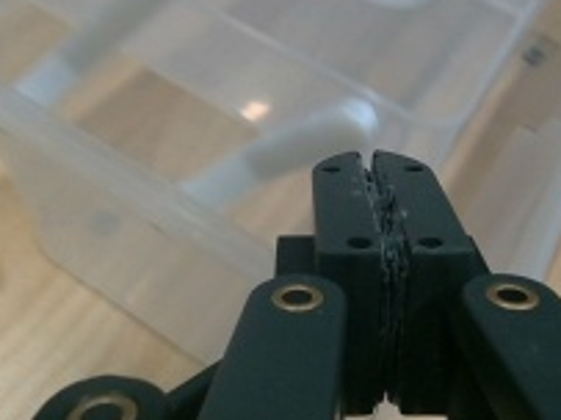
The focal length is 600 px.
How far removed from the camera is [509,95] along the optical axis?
13.57 inches

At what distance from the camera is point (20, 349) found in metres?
0.229

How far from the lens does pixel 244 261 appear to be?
0.134 meters

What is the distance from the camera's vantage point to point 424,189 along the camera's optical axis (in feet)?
0.339

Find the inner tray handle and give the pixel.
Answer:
[291, 153]

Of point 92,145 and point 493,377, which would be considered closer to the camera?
point 493,377

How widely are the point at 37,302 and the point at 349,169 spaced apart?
171mm

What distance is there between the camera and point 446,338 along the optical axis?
8.4 centimetres

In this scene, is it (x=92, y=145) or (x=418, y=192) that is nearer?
(x=418, y=192)

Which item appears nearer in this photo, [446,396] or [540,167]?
[446,396]

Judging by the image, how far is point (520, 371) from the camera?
61 millimetres

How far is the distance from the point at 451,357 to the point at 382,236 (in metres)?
0.021

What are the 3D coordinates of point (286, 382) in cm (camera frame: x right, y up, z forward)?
(0.1, -1.8, 6.2)

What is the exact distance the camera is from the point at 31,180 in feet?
0.712

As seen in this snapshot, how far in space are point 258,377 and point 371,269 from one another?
0.089 ft

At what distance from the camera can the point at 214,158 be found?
0.292m

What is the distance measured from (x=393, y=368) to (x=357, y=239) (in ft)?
0.069

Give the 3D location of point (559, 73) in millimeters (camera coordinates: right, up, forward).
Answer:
(174, 85, 362)
